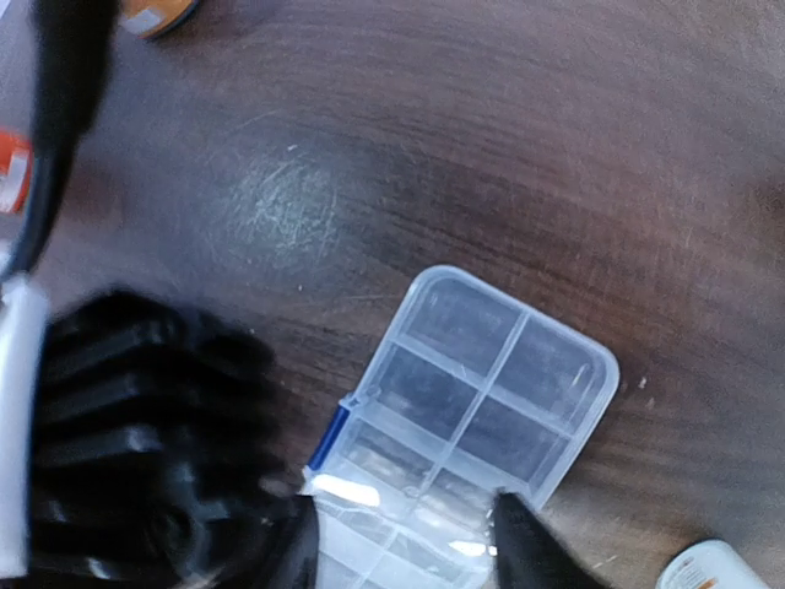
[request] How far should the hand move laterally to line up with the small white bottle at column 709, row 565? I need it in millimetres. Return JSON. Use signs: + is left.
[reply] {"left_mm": -105}
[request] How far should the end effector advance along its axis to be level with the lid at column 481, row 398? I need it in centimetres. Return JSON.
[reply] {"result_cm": 4.3}
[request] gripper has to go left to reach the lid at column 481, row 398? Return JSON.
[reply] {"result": false}
